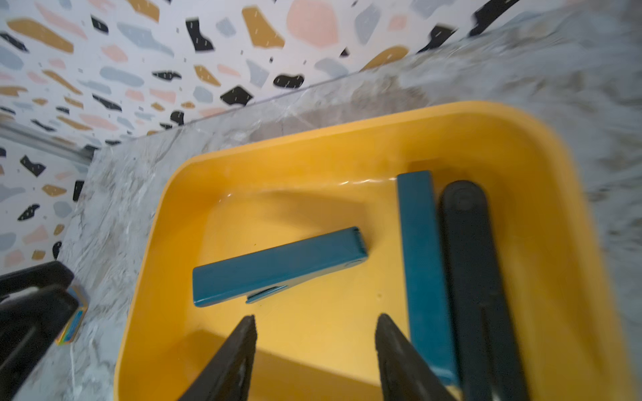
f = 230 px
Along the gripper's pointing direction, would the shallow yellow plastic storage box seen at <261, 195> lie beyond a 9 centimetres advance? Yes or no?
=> yes
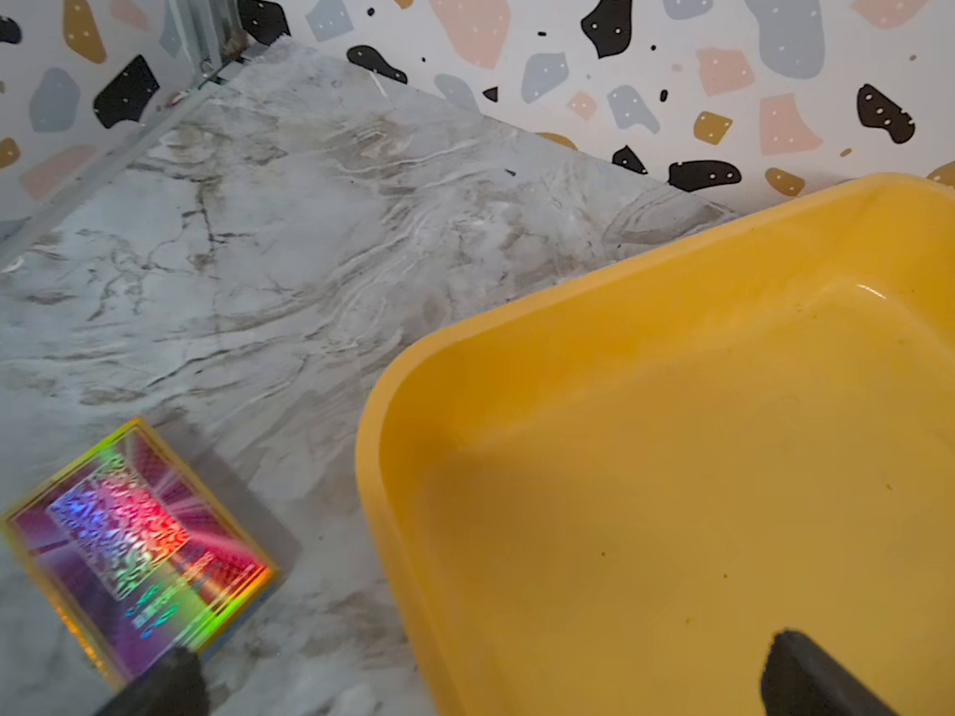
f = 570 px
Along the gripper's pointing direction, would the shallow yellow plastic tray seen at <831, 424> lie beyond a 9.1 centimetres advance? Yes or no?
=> yes
